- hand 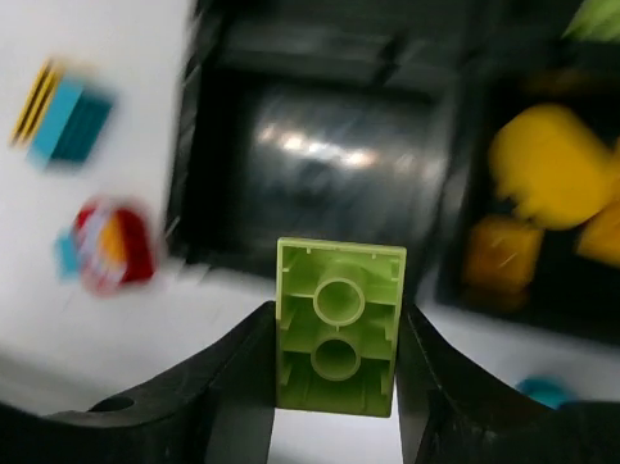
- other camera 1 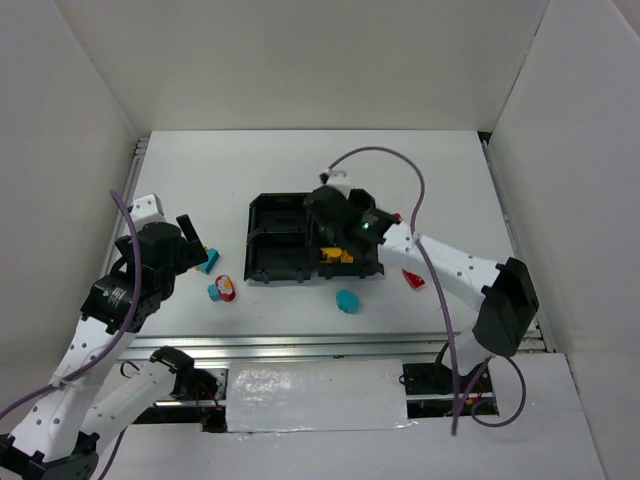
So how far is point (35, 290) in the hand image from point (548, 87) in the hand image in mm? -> Approx. 400 mm
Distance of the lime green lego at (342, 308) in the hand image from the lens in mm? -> Approx. 137 mm
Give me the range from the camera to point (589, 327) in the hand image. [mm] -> Approx. 226 mm
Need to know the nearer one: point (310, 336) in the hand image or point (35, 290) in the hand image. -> Point (310, 336) in the hand image
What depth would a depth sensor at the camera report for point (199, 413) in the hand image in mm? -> Approx. 74 mm
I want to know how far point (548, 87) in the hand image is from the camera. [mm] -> Approx. 222 mm
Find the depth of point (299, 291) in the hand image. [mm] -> Approx. 136 mm
